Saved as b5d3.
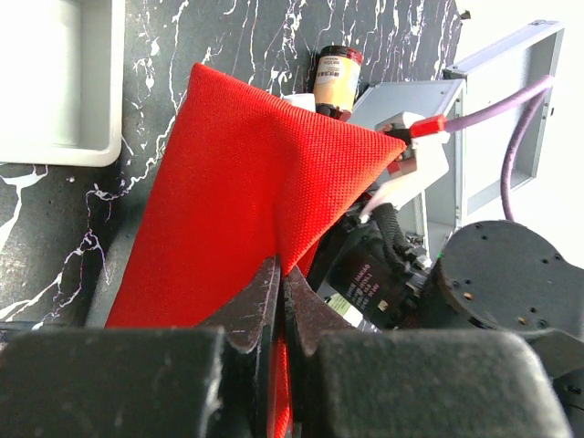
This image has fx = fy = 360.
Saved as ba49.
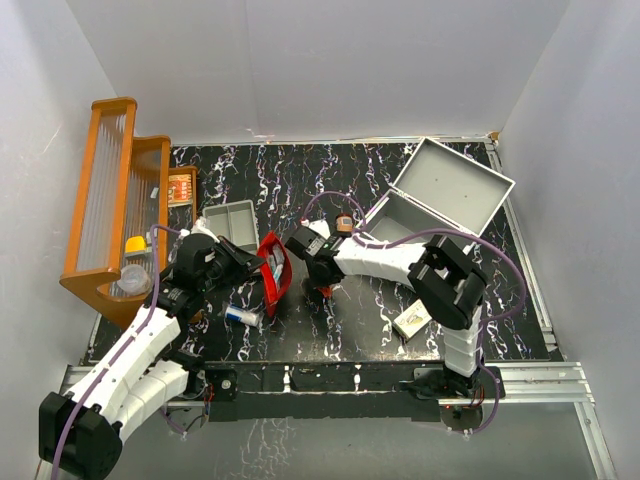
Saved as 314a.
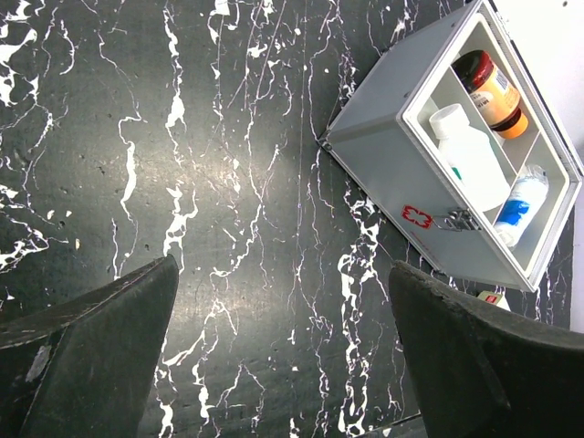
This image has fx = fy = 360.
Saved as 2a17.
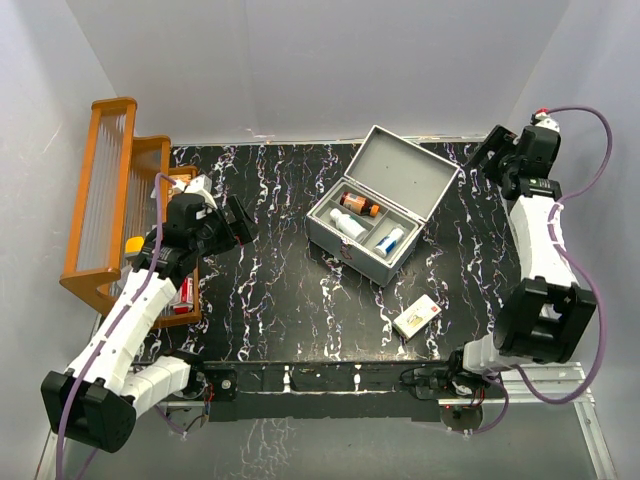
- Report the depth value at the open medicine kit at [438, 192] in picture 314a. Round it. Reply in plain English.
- 13 in or so.
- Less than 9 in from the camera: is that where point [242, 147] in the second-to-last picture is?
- nope
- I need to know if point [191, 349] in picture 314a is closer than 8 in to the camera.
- nope
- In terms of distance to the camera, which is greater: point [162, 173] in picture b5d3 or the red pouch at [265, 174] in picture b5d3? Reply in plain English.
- Point [162, 173] in picture b5d3 is more distant.
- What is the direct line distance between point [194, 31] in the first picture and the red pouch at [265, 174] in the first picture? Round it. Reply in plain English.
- Estimated: 7 in.
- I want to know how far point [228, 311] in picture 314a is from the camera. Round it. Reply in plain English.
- Roughly 13 in.
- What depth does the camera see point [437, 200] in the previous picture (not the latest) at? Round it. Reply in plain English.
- 13 in from the camera.
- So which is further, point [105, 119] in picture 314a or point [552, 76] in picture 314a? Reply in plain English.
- Point [552, 76] in picture 314a is the farther one.
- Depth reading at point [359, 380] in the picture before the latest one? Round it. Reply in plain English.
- Roughly 16 in from the viewpoint.
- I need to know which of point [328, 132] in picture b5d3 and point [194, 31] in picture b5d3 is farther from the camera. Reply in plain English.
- It's point [194, 31] in picture b5d3.
